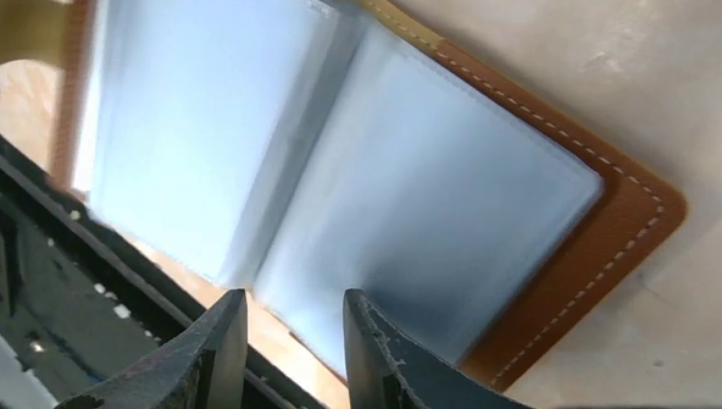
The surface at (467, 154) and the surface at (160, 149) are 0.090 m apart.
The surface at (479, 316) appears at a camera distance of 0.125 m.
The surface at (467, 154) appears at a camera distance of 0.118 m.
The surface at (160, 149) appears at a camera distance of 0.153 m.
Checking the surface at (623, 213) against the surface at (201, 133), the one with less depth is the surface at (623, 213).
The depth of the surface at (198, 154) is 0.148 m.
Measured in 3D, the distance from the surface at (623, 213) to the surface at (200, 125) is 0.105 m.
